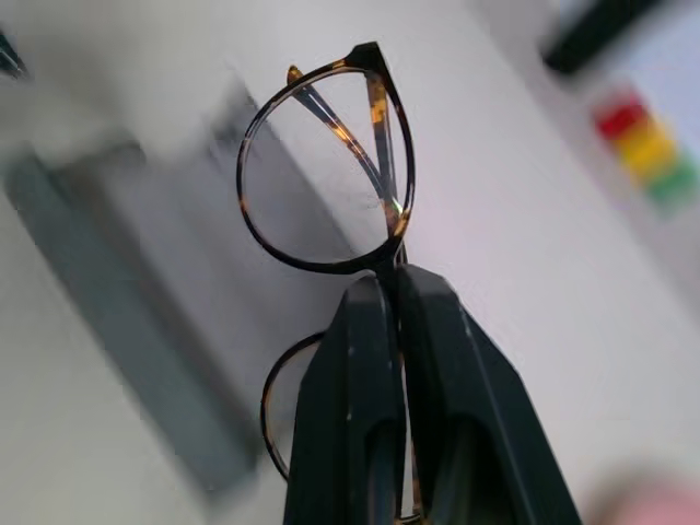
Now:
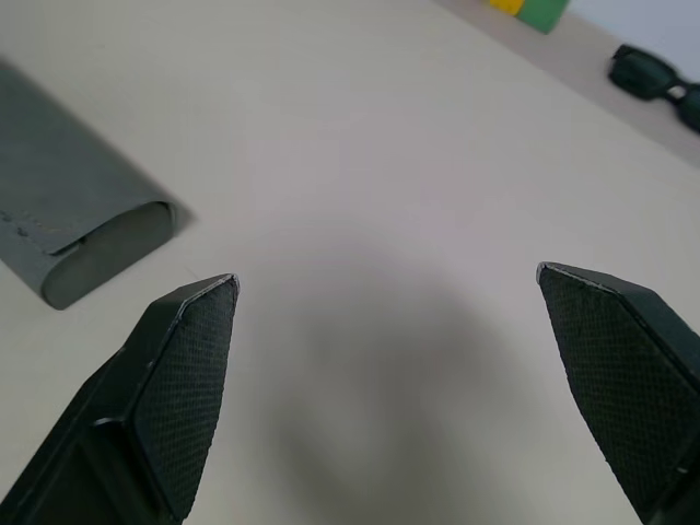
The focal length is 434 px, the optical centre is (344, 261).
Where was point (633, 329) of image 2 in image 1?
on the gripper
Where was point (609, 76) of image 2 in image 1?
out of view
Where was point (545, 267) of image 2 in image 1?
on the gripper
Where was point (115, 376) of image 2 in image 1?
on the gripper
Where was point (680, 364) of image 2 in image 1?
on the gripper
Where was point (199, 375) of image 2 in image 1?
on the gripper
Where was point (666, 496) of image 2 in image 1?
on the gripper
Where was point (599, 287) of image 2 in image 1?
on the gripper
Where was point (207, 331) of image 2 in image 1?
on the gripper
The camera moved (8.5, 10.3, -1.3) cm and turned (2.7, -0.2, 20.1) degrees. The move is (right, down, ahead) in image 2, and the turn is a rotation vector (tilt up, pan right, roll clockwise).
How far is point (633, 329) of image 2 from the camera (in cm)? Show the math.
Same point in image 1: it moves with the camera, so can't triangulate
Depth by eye ≈ 6.8 cm
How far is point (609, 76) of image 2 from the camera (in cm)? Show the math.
Same point in image 1: out of view, so can't triangulate
Depth by eye ≈ 45.4 cm
